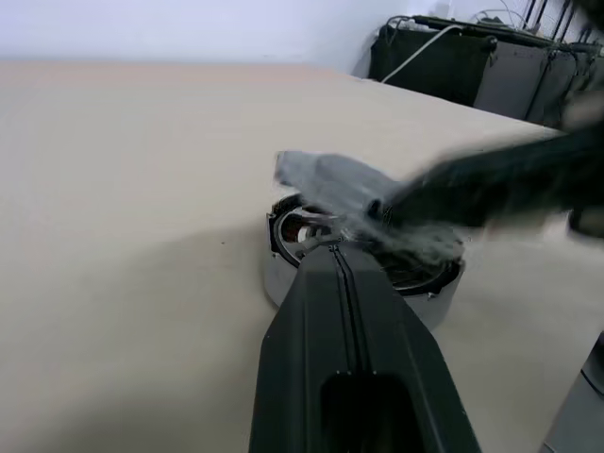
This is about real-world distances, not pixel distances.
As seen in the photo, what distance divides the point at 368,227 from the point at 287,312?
0.201 ft

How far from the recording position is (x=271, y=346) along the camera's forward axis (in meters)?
0.065

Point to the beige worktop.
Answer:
(133,188)

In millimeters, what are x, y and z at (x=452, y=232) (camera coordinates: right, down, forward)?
(52, 2, 126)

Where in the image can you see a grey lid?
(330, 178)

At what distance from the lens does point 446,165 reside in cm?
11.5

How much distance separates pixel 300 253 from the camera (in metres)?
0.155

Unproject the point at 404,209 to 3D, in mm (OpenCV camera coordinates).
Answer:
(33, -6, 117)

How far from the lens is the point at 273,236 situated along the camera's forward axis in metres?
0.159

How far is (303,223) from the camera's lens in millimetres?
170

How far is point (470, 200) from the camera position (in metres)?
0.111

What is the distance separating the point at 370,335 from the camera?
6.1 cm

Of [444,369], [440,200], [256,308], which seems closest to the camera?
[444,369]

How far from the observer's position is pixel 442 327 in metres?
0.159

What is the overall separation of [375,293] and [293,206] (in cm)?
11.4

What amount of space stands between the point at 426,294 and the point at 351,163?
0.056m

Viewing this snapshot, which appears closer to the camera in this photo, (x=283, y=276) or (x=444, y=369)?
(x=444, y=369)

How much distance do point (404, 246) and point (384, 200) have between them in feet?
0.067

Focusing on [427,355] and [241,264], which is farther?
[241,264]

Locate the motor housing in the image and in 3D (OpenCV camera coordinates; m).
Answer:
(433, 307), at (0.052, 0.031, 0.143)
